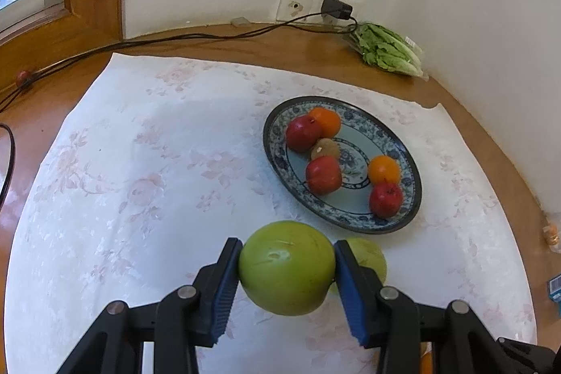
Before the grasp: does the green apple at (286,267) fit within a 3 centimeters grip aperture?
Nope.

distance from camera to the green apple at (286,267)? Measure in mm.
93 millimeters.

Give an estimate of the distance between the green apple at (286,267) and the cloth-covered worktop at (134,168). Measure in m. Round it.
0.16 meters.

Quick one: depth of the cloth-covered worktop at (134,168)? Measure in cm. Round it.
18 centimeters.

